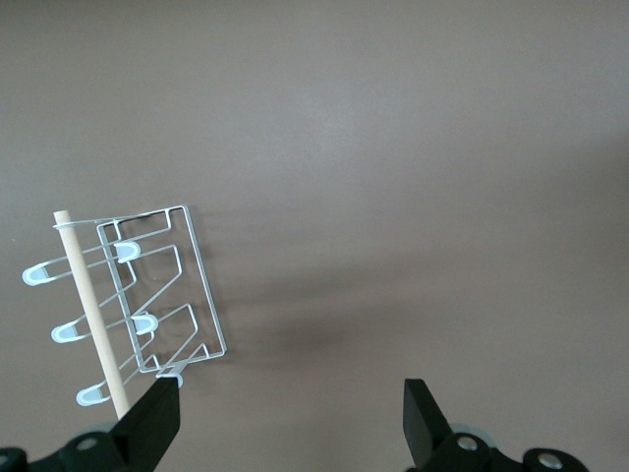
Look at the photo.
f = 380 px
From the lens, the surface at (98, 421) is about 0.583m away.
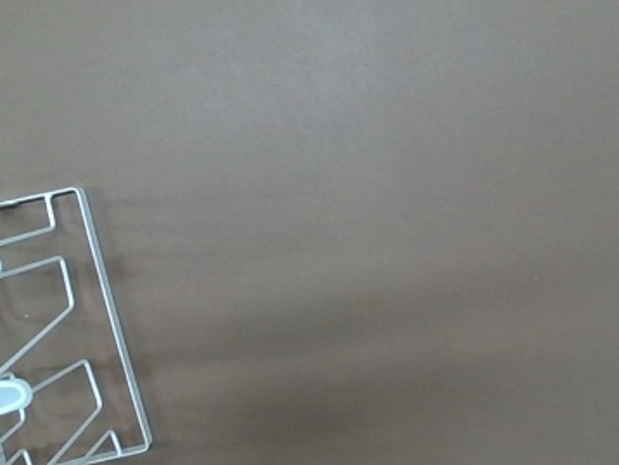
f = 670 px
From the lens, the surface at (576, 78) is about 0.518m away.
